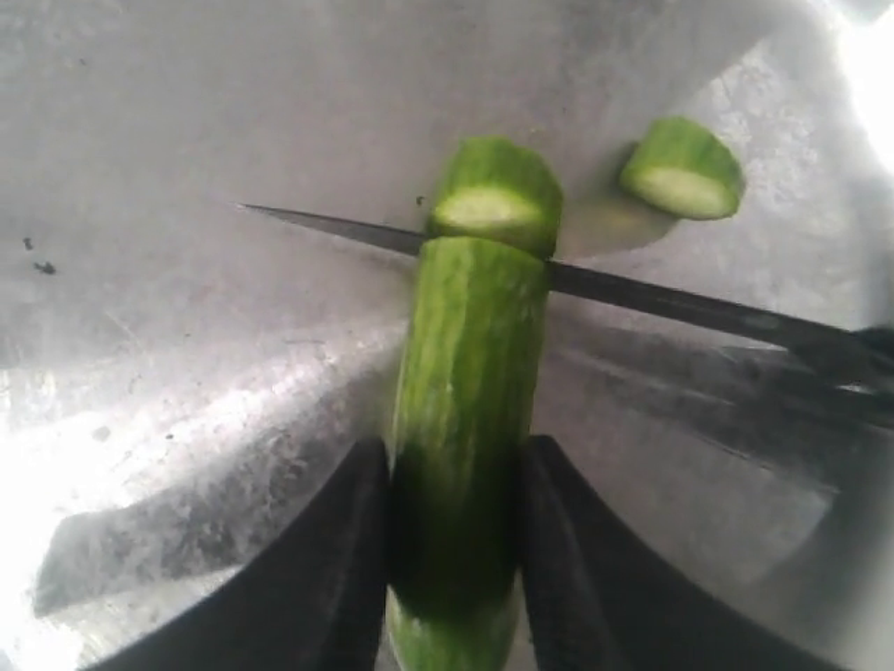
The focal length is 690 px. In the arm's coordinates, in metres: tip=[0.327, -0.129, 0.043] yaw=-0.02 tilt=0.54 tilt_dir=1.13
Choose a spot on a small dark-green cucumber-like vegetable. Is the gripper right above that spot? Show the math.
Small dark-green cucumber-like vegetable: pixel (468, 421)
Where the gripper would land: (454, 488)
Error right in the picture ≈ -0.002 m
Error up in the picture ≈ 0.013 m
Picture right, in the arm's axes = (cos(yaw), sin(yaw)) = (cos(-0.02), sin(-0.02)) = (1.000, -0.020)
Picture up, in the arm's axes = (-sin(yaw), cos(yaw)) = (0.020, 1.000)
Move = error right × picture right + error up × picture up = -0.002 × (1.000, -0.020) + 0.013 × (0.020, 1.000) = (-0.002, 0.013) m
Goal = tip + move = (0.327, -0.129) + (-0.002, 0.013) = (0.325, -0.116) m
Distance to move = √((-0.002)² + 0.013²) = 0.013 m
Lined up (within 0.02 m)? 0.013 < 0.02, so yes
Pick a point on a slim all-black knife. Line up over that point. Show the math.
Slim all-black knife: pixel (643, 297)
Where the gripper would land: (454, 488)
Error right in the picture ≈ 0.047 m
Error up in the picture ≈ 0.038 m
Picture right, in the arm's axes = (cos(yaw), sin(yaw)) = (cos(-0.02), sin(-0.02)) = (1.000, -0.020)
Picture up, in the arm's axes = (-sin(yaw), cos(yaw)) = (0.020, 1.000)
Move = error right × picture right + error up × picture up = 0.047 × (1.000, -0.020) + 0.038 × (0.020, 1.000) = (0.048, 0.037) m
Goal = tip + move = (0.327, -0.129) + (0.048, 0.037) = (0.375, -0.092) m
Distance to move = √(0.048² + 0.037²) = 0.061 m
Lined up already (within 0.02 m)? 0.061 ≥ 0.02, so no
